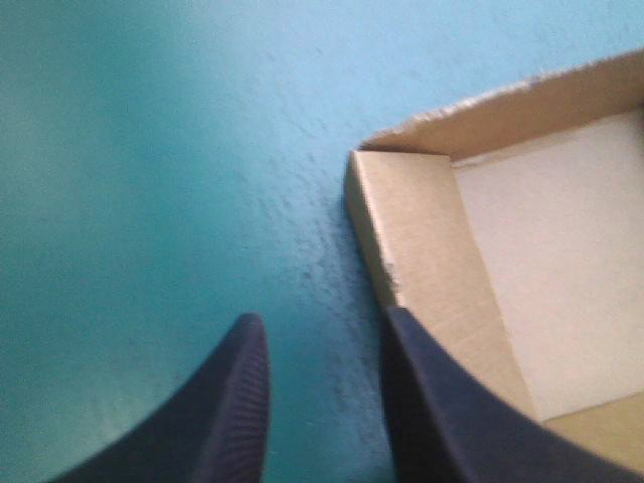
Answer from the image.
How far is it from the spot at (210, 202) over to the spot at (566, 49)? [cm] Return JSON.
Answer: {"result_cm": 26.5}
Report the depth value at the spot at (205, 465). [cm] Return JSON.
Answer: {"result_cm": 6.3}
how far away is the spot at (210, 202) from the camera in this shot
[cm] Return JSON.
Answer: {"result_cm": 33.3}
